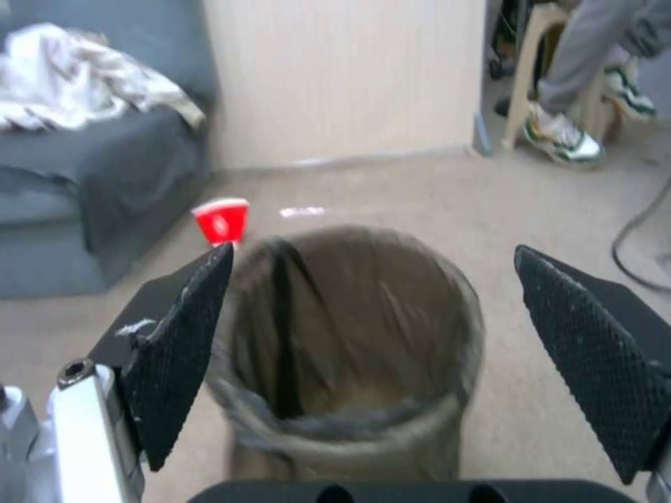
how far is the trash can at (349, 348) from the spot at (370, 72) in real life
Answer 'none' if you can't see it.
44.0in
How far into the scene is the spot at (190, 24), counting from the camera?
48.3in
How far back from the spot at (459, 411) is the spot at (133, 63) along the optical axis?
33.1in
